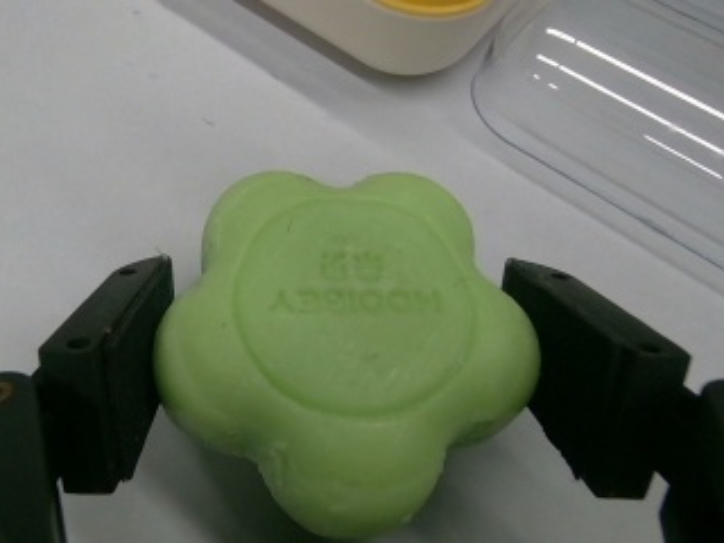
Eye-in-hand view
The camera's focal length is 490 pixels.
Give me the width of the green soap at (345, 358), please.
~55 millimetres.
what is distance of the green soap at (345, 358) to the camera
~67 millimetres.
